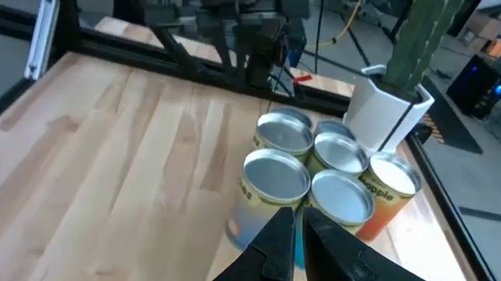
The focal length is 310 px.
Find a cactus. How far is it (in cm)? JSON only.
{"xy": [435, 22], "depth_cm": 45.5}
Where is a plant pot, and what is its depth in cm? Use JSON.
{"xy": [377, 109], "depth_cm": 54.1}
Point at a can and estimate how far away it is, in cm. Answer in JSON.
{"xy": [274, 178], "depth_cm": 29.6}
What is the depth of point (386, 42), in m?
3.986
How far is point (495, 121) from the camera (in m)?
3.285
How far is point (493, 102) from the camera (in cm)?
312.5
